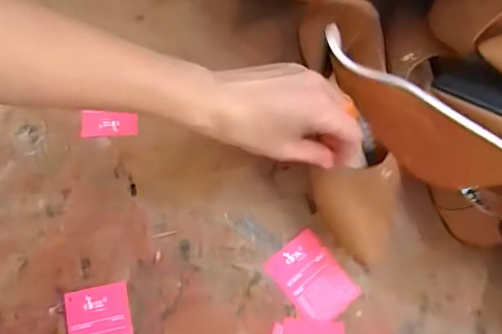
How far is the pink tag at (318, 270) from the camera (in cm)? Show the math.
Edges: (284, 245), (341, 315)
Actual size ≈ 8.1 cm
Size in the image = sqrt((341 - 284)^2 + (315 - 245)^2) = 90 px
Focal length ≈ 500 px
Distance from the camera = focal length * actual size / size in the image = 500 * 8.1 / 90 = 45.0 cm
